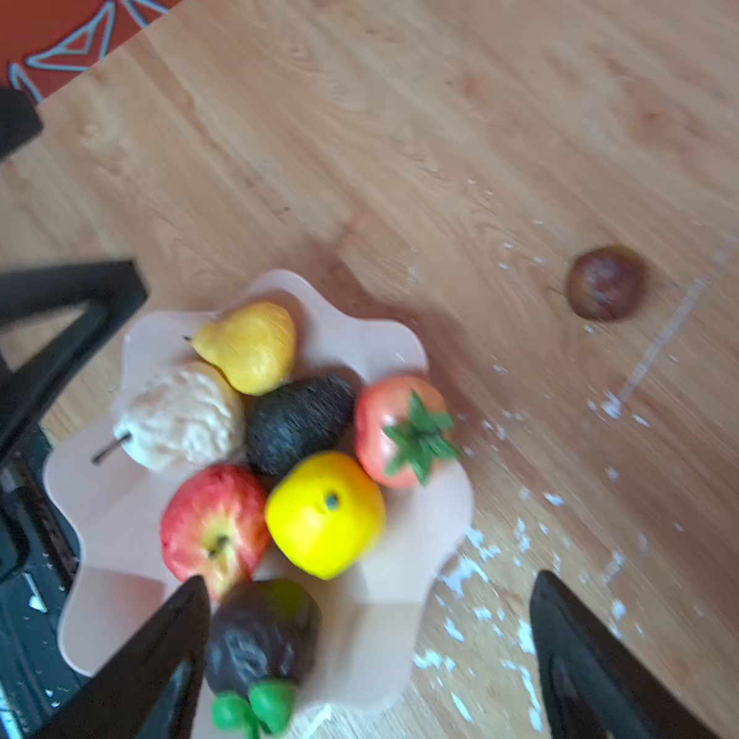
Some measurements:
If a flashlight at the beige fruit at x=177, y=416 were aimed straight at the avocado, which way across the photo would its beam point, right or left?
=> right
Which way in the image should the beige fruit at x=177, y=416 be dragged so it ends up nearer the tomato at x=395, y=428, right or left?
=> right
Looking from the camera, on which side of the tomato at x=395, y=428 would you find the yellow pear, left or right?
=> left
